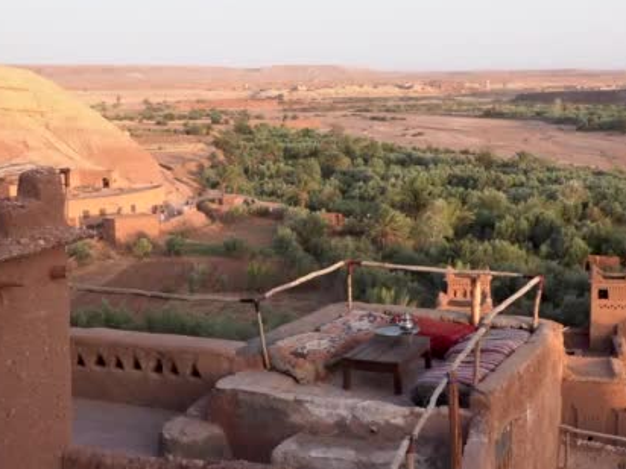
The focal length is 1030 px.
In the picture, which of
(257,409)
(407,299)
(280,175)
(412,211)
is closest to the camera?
(257,409)

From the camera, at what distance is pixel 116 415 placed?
25.7 ft

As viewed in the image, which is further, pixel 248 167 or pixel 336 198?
pixel 248 167

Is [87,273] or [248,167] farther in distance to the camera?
[248,167]

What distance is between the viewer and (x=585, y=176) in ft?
135

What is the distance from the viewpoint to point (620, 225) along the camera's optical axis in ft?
98.9

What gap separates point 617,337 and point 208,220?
55.7 feet

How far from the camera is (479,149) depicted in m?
57.6

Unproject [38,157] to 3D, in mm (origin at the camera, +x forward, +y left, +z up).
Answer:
(34347, 9000, 2546)

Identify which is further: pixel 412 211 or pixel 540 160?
pixel 540 160

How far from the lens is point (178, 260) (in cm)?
2409

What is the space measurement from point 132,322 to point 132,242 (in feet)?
43.2

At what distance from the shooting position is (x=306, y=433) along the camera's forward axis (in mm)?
6565

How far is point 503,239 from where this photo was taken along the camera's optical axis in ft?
88.8

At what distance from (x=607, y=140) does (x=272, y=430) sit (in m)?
57.2

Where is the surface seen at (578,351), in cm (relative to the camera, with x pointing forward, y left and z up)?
(1654, -432, -191)

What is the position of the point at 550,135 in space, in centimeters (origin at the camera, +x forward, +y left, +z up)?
(6488, -1516, 631)

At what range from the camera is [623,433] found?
13.5 meters

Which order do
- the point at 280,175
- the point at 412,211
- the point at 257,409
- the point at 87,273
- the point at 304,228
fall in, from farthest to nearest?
1. the point at 280,175
2. the point at 412,211
3. the point at 304,228
4. the point at 87,273
5. the point at 257,409

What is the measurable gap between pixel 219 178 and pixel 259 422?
1401 inches

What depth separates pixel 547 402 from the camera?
766cm

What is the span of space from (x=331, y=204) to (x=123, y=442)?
28499 millimetres

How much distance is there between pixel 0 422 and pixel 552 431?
4272 mm
